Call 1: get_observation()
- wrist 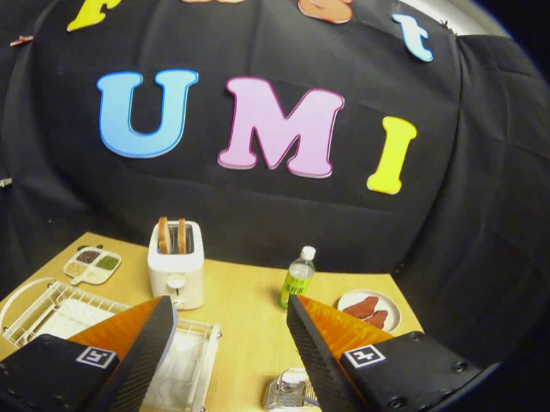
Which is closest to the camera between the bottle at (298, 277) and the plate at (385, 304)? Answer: The bottle is in front.
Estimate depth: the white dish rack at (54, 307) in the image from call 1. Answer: About 31.5 cm.
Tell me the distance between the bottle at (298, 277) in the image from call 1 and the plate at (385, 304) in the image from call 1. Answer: That's roughly 33.2 cm.
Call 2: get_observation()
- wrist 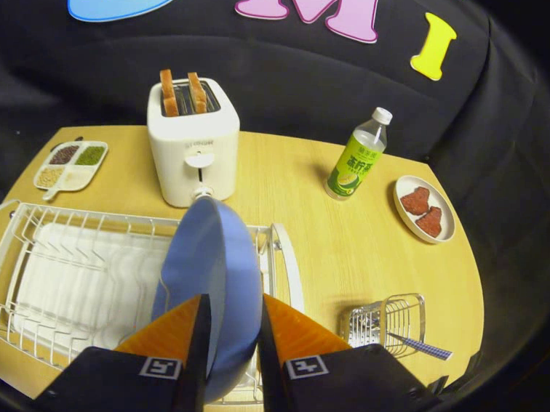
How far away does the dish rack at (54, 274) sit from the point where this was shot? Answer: Its depth is about 21.5 cm.
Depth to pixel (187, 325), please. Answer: It's about 9.5 cm away.
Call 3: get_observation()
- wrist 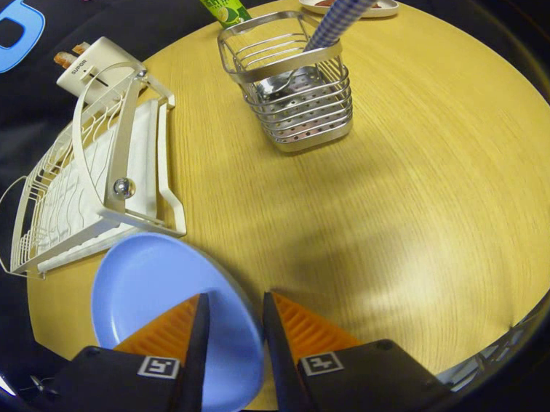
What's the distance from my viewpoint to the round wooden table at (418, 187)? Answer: Roughly 15.5 cm.
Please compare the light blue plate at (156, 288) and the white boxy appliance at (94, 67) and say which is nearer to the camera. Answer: The light blue plate, it seems.
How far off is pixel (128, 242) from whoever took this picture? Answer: 17.2 cm.
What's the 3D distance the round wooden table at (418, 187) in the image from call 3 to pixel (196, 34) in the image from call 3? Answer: Roughly 59.6 cm.
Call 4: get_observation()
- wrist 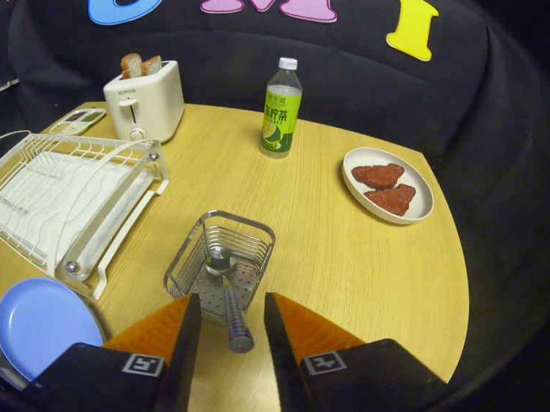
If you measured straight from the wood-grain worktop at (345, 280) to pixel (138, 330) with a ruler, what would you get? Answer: 25.7 cm
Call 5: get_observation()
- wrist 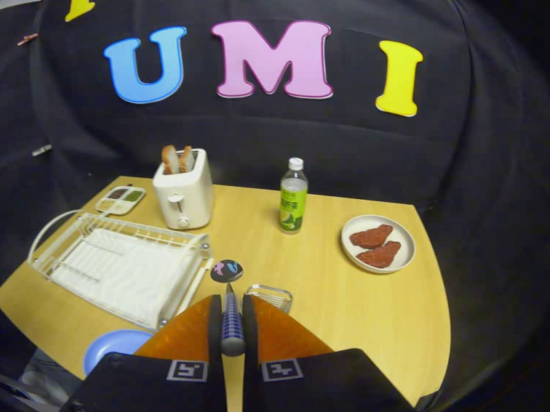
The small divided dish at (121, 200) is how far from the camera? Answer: I'd estimate 65.8 cm.
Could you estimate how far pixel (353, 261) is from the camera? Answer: I'd say 50.1 cm.
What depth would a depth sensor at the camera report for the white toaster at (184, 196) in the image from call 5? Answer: Its depth is about 52.1 cm.
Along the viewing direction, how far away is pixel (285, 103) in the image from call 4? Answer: Somewhere near 35.0 cm.
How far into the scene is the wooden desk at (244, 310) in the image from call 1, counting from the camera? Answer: I'd estimate 53.3 cm.
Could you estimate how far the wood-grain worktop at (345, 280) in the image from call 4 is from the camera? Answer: I'd estimate 28.5 cm.
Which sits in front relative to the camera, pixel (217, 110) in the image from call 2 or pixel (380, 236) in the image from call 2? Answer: The nearer one is pixel (217, 110) in the image from call 2.
